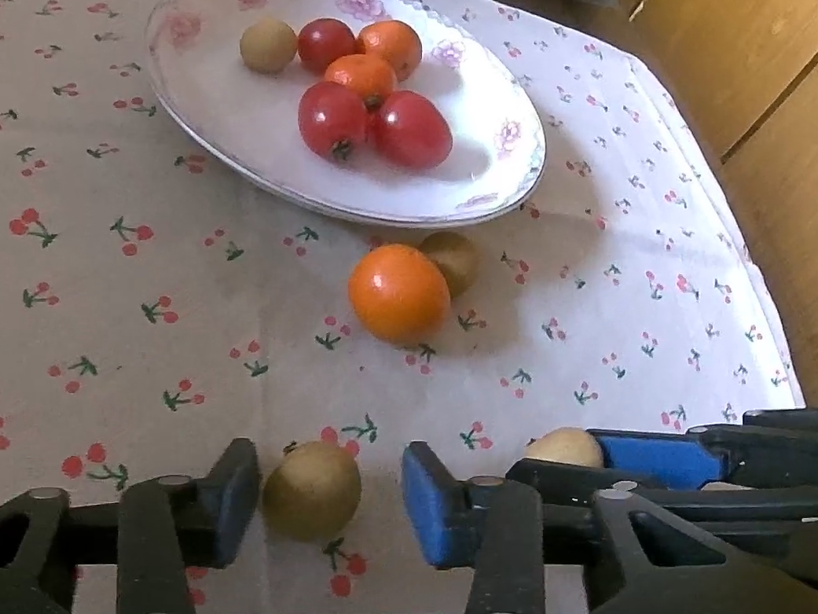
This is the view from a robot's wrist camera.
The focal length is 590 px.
Operator: depth from camera for the white floral plate at [237, 112]
(in inches)
Robot: 9.4 in
Operator: How wide does the hand have to open to take the orange at [398, 293]? (in inches)
Robot: 1.2 in
Operator: Does the red tomato at [412, 134] measure less than 0.7 in from side to side?
Robot: nope
